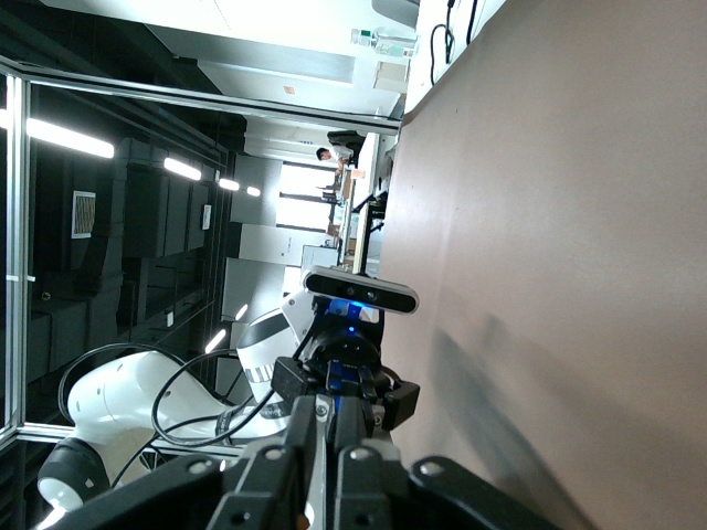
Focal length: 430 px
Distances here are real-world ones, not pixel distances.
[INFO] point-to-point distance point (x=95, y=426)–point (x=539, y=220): 25.0 inches
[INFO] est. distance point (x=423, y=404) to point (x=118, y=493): 24.4 inches
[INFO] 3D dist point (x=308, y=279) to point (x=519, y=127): 11.0 inches
